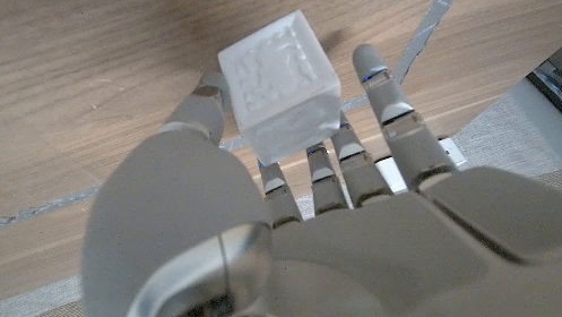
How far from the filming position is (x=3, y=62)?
0.105m

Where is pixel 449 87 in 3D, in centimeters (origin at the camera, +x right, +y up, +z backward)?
(17.7, 6.9, -28.8)

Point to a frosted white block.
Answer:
(281, 83)

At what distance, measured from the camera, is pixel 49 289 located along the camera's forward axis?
39.5 centimetres

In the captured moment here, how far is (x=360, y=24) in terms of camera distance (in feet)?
0.552

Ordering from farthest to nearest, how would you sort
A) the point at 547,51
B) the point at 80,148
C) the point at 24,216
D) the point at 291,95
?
the point at 547,51 > the point at 24,216 > the point at 80,148 > the point at 291,95

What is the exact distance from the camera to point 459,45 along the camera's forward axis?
226 millimetres

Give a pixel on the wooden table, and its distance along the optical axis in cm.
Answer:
(26,65), 11.0 cm

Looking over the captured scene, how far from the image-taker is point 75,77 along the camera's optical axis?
0.124 m

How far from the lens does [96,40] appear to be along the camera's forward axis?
0.114m

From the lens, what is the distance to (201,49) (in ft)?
0.458

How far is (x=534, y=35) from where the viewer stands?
0.836ft

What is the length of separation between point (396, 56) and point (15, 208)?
34.7cm

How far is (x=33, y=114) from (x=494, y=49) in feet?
1.198

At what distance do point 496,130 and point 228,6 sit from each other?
0.503m

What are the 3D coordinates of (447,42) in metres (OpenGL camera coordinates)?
(0.132, 0.086, -0.217)

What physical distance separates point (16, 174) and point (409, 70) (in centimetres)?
32.7

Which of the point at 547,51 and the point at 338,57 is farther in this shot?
the point at 547,51

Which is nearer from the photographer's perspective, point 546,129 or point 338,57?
point 338,57
